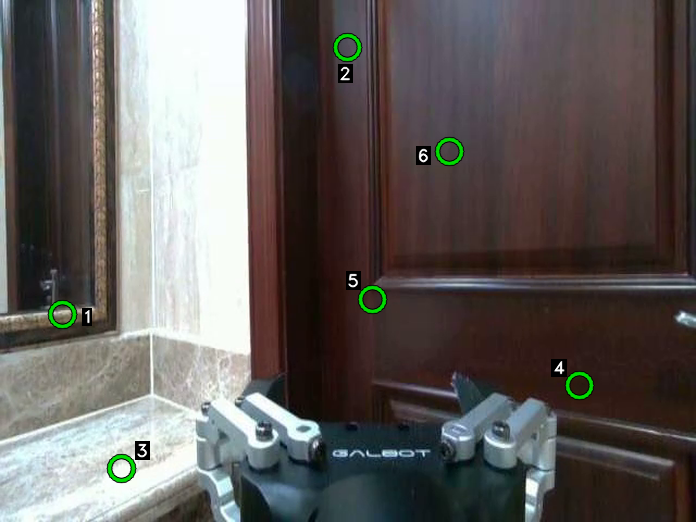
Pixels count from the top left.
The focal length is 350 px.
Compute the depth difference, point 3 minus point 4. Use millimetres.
98 millimeters.
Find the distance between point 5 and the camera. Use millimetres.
617 millimeters.
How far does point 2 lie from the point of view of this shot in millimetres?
641 millimeters.
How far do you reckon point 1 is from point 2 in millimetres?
678 millimeters.
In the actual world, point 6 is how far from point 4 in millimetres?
299 millimeters.
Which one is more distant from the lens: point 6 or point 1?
Point 1.
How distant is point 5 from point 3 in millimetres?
448 millimeters.
